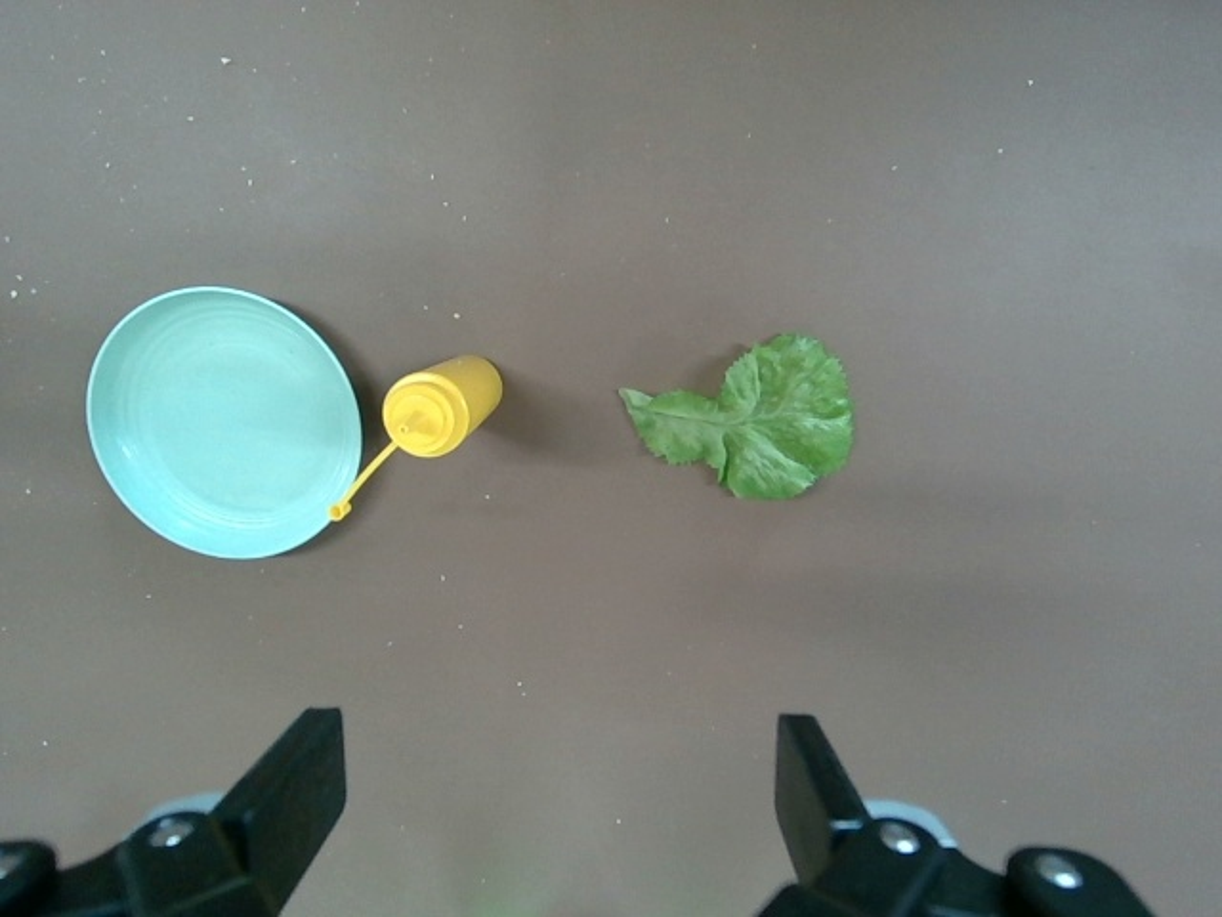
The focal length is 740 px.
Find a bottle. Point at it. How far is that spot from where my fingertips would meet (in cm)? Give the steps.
Where the fingertips would meet: at (567, 730), depth ≈ 16.4 cm
Bottle: at (438, 411), depth ≈ 39.5 cm
Forward = object depth − fingertip depth = 39.5 − 16.4 = 23.1 cm
Right of the fingertips ≈ -8.4 cm
Down from the fingertips ≈ -8.6 cm
Total distance = √(forward² + right² + down²) = √(23.1² + (-8.4)² + (-8.6)²) = 26.0 cm
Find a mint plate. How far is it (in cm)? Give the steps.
Location: (222, 423)
Opposite edges: (99, 348), (342, 492)
Apparent span = √((342 − 99)² + (492 − 348)²) = 282 px
Physical span ≈ 19.4 cm
Depth = focal length × physical span ÷ apparent span = 740 × 19.4 ÷ 282 = 50.9 cm
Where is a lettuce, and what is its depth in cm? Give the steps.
Location: (751, 419)
Opposite edges: (664, 458), (848, 395)
Apparent span = √((848 − 664)² + (458 − 395)²) = 194 px
Physical span ≈ 14.1 cm
Depth = focal length × physical span ÷ apparent span = 740 × 14.1 ÷ 194 = 53.8 cm
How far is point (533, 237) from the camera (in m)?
0.52
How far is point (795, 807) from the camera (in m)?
0.13
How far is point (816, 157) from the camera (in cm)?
50.4
